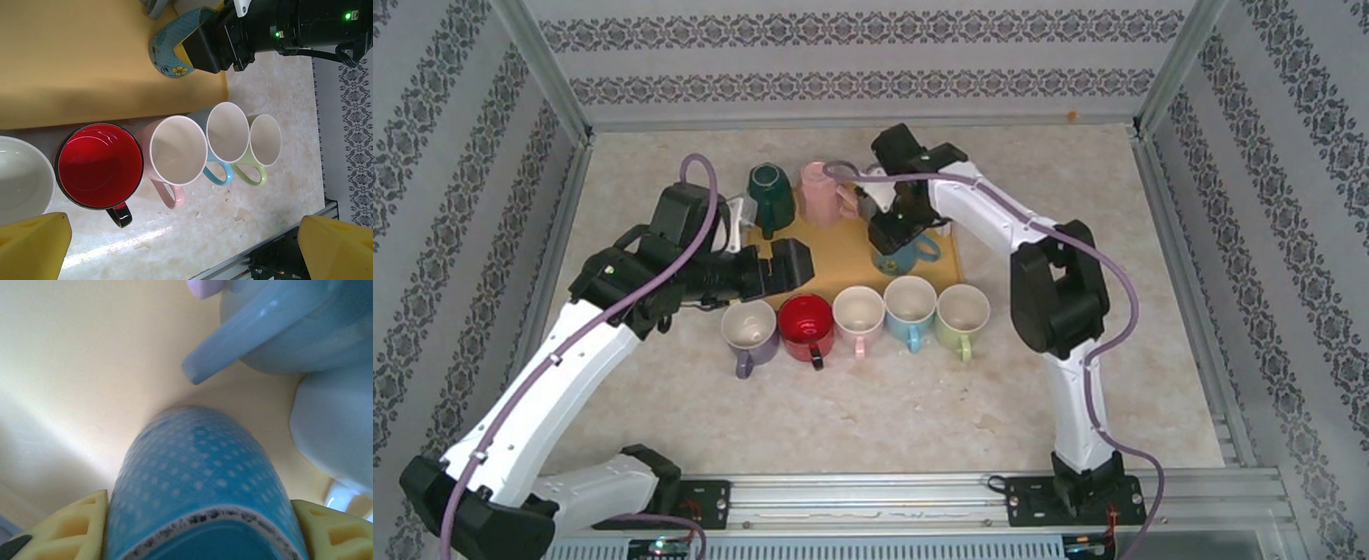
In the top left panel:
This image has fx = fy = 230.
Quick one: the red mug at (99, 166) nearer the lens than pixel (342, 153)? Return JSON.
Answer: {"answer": true}
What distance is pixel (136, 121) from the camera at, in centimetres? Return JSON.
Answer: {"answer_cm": 34.6}
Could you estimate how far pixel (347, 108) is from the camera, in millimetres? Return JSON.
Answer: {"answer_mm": 662}
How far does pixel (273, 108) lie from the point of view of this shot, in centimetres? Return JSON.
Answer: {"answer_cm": 54.3}
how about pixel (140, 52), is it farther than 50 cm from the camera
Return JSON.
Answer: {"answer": false}
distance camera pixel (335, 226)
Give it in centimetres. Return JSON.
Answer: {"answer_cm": 8.0}
